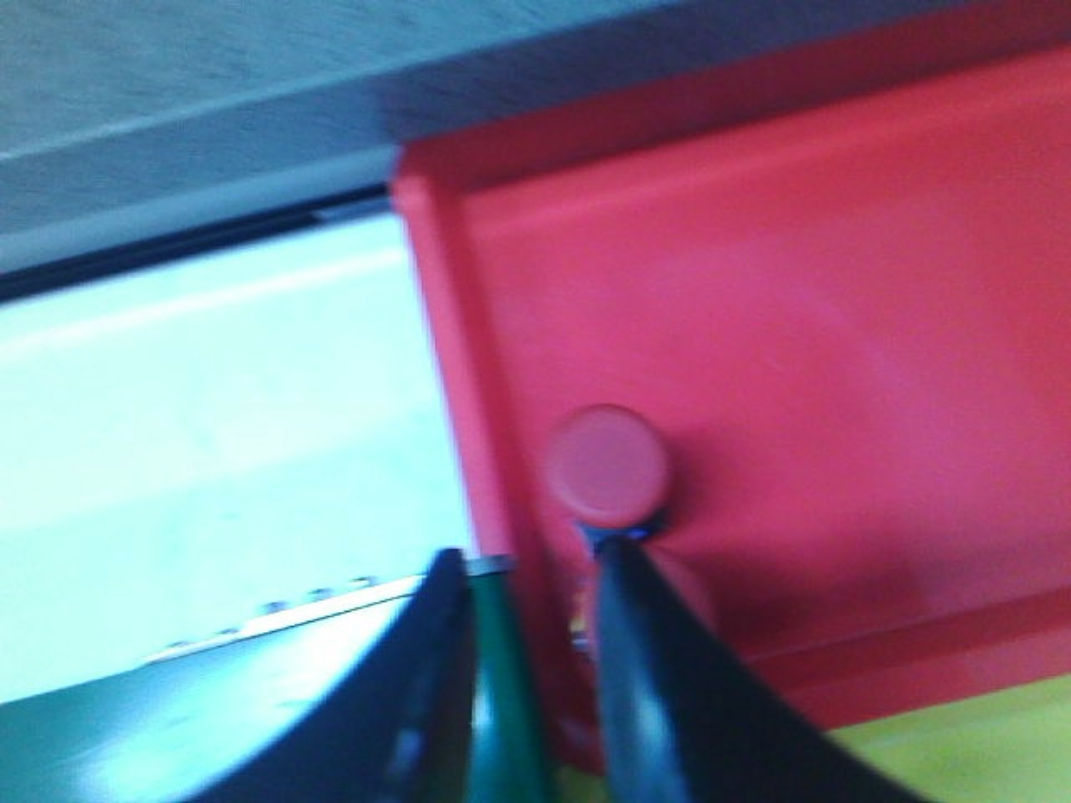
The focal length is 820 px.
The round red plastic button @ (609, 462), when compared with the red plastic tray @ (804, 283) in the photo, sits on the left.
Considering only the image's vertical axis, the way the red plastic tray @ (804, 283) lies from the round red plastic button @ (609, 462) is up.
